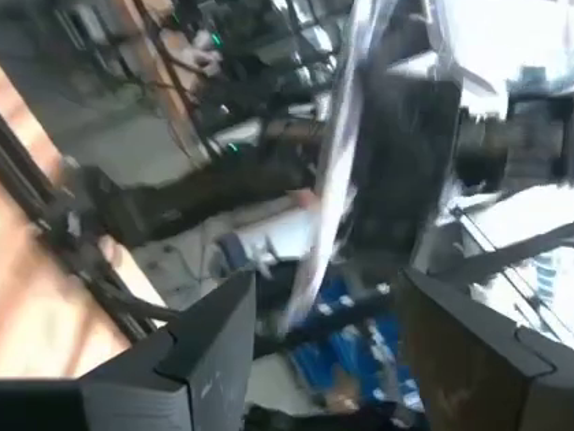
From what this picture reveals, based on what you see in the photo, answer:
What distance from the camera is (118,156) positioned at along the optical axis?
2.918 metres

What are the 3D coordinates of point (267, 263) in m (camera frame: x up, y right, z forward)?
(-0.342, -0.141, 3.177)

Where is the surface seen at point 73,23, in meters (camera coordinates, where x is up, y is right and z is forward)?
(1.159, -1.296, 2.660)

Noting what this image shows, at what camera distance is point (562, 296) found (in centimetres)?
320.6

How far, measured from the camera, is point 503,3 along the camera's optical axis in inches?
131.65

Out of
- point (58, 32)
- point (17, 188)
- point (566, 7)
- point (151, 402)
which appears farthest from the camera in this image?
point (566, 7)

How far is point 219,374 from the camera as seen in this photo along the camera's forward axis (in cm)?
6.9

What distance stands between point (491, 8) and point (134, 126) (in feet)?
9.578

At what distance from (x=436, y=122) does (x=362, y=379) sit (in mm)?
6006

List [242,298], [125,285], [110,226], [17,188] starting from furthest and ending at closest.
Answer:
[125,285]
[110,226]
[17,188]
[242,298]

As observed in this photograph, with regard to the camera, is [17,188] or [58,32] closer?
[17,188]

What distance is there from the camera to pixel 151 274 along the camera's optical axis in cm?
297.3

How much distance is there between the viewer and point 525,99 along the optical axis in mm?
255

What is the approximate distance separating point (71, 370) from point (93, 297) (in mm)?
147

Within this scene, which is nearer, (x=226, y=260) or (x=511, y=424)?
(x=511, y=424)

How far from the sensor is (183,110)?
1899 mm

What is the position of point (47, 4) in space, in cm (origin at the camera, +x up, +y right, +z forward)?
(118.1, -134.6, 245.9)

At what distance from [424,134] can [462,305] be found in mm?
177

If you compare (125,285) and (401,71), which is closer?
(401,71)

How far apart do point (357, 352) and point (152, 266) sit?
3583 millimetres

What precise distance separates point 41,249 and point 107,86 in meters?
2.590

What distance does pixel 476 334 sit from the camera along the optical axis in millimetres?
71

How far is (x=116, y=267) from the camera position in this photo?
0.855 m
